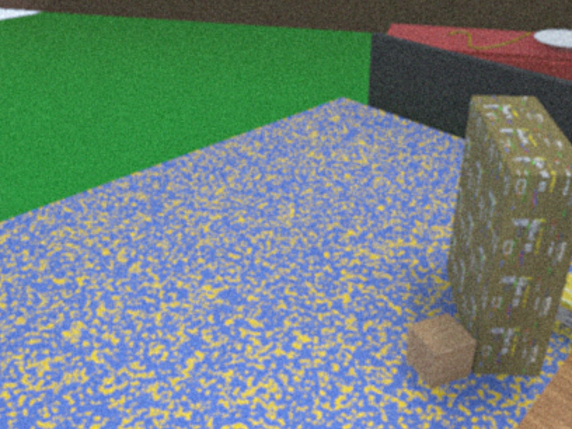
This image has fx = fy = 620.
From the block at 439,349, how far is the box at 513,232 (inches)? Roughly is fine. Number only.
5

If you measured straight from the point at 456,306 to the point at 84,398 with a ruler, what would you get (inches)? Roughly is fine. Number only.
15

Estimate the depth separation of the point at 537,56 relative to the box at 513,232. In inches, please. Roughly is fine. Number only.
38

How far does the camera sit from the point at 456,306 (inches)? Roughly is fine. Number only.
26

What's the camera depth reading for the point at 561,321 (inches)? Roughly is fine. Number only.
24

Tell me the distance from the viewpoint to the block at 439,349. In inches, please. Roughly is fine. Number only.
22

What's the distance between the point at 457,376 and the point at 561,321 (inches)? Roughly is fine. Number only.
5

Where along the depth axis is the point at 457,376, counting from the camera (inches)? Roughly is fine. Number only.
23

